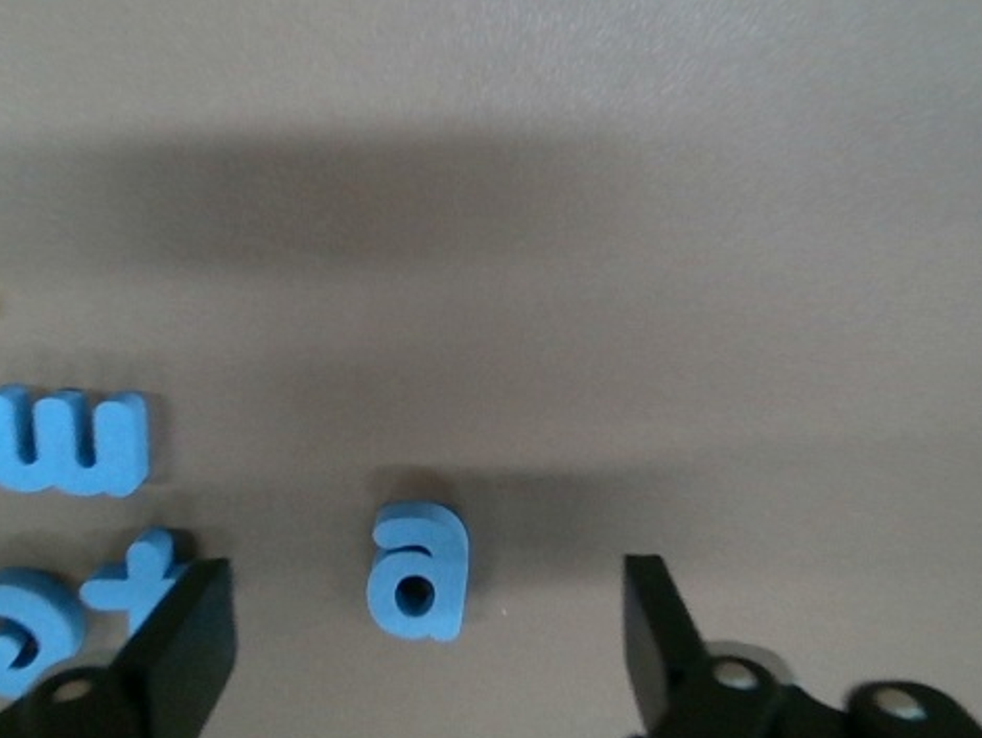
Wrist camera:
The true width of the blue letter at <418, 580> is 2.2 cm.
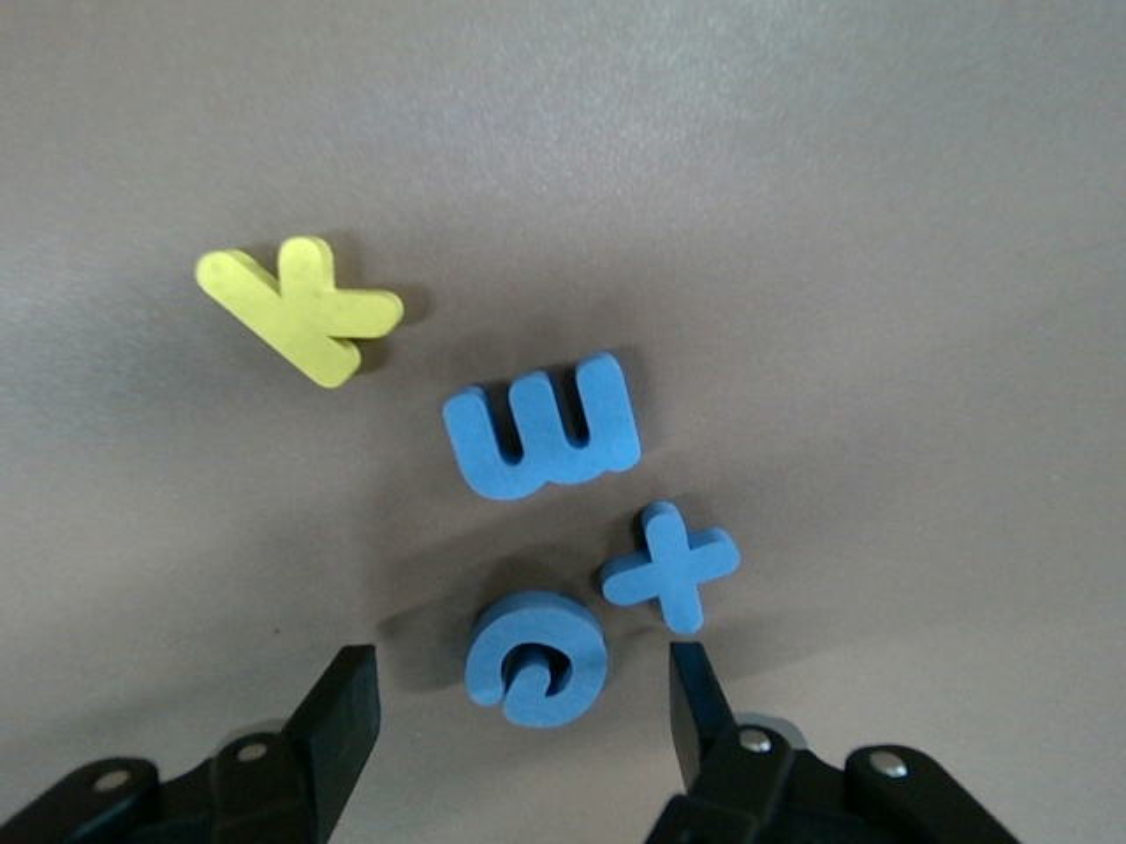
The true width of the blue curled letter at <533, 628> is 3.1 cm.
